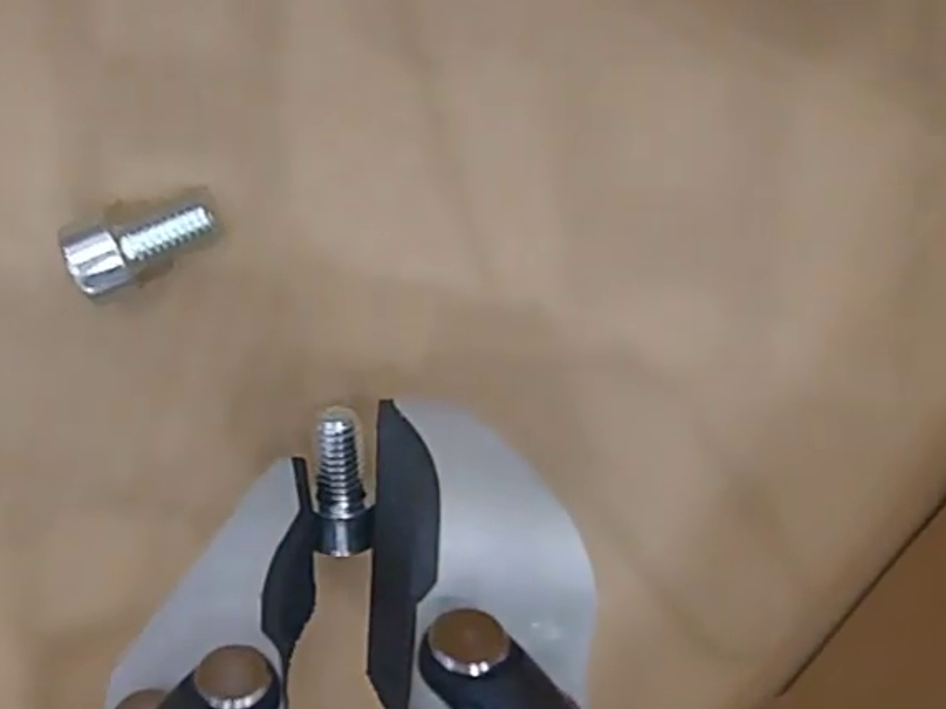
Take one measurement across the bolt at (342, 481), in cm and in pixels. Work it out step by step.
Real span ≈ 2.3 cm
Endpoints: (342, 406), (342, 557)
Span in pixels = 557 − 406 = 151 px
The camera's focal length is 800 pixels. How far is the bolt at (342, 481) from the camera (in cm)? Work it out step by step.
Depth = focal length × real span / span in pixels = 800 × 2.3 / 151 = 12.2 cm
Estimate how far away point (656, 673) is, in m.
0.171
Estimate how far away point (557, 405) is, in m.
0.143
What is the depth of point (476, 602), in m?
0.094
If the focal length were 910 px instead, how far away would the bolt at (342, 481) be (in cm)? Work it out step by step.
Depth = focal length × real span / span in pixels = 910 × 2.3 / 151 = 13.9 cm
